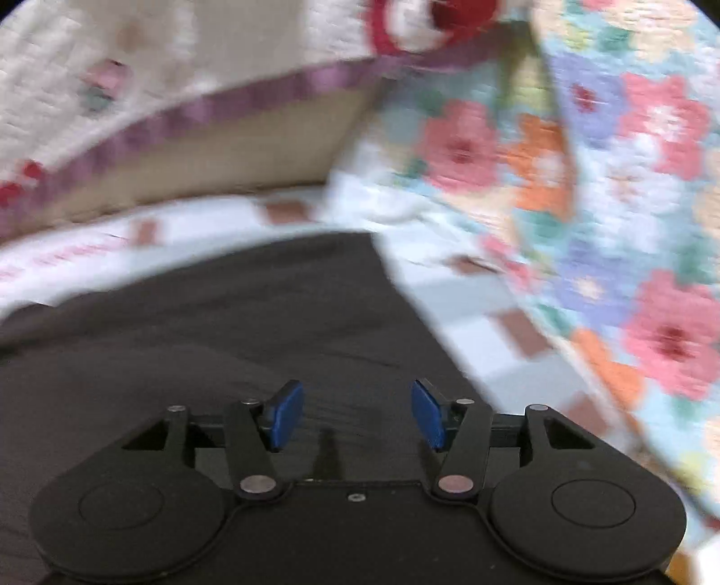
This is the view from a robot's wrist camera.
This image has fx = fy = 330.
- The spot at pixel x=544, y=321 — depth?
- 38.0 cm
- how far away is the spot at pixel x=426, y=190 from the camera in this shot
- 50.9 cm
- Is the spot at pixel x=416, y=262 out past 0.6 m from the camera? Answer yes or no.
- no
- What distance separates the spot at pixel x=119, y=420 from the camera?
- 20.2 cm
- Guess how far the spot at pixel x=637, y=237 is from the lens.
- 33.2 cm
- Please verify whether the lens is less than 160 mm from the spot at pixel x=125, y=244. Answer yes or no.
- no
